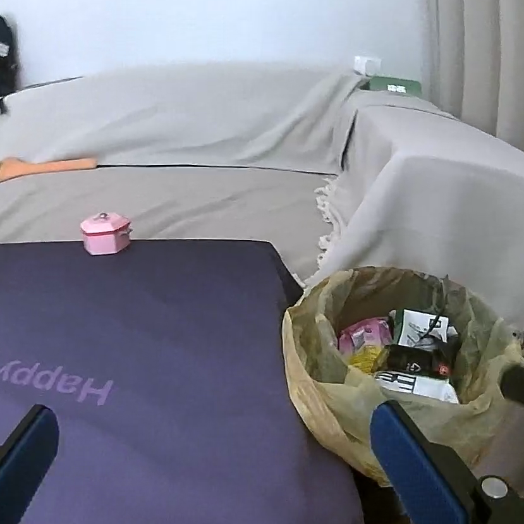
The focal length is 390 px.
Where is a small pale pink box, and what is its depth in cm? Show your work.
Pixel: (107, 233)
Opposite edges: (81, 236), (131, 231)
Size in pixels = √((131 − 81)² + (236 − 231)²) = 50 px
Actual size ≈ 6.5 cm
Depth = focal length × actual size / size in pixels = 390 × 6.5 / 50 = 50.7 cm
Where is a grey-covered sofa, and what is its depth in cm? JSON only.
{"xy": [154, 153], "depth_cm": 101.4}
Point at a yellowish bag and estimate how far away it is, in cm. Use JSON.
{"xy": [344, 399], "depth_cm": 26.4}
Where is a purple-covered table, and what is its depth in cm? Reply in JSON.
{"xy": [154, 406], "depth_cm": 26.4}
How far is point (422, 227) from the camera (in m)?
0.39
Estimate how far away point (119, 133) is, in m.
1.01
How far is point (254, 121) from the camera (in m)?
0.93
